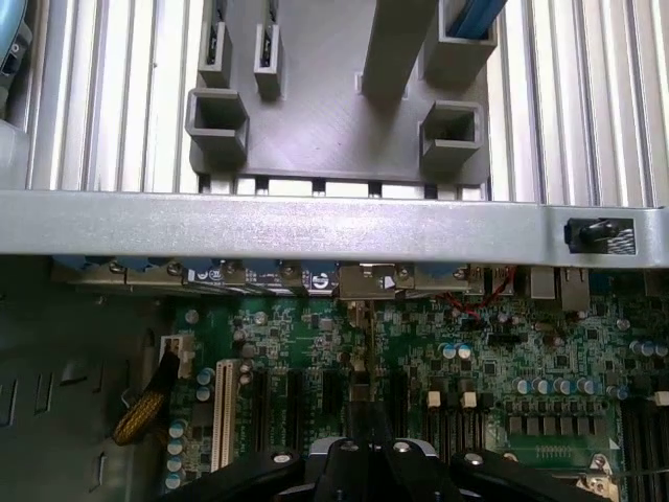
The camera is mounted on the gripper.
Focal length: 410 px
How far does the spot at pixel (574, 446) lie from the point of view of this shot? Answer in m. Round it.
0.25 m
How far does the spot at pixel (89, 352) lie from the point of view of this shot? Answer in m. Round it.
0.17 m
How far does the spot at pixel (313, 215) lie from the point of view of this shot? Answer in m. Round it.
0.11 m
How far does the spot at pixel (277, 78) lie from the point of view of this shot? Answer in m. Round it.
0.27 m
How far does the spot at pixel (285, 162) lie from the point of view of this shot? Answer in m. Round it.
0.28 m
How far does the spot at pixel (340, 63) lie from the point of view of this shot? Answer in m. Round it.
0.30 m
